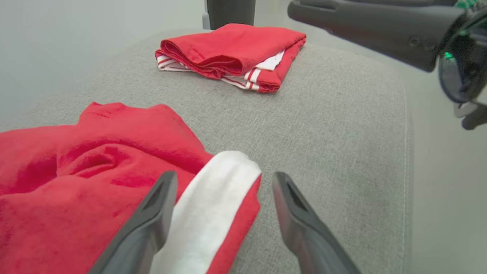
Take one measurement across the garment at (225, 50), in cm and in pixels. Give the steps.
Real size ≈ 17.9 cm
Endpoints: (165, 39), (290, 63)
Apparent size = √((290 - 165)² + (63 - 39)²) = 127 px
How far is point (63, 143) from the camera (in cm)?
16.9
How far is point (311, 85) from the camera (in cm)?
32.2
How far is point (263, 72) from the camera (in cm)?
30.6
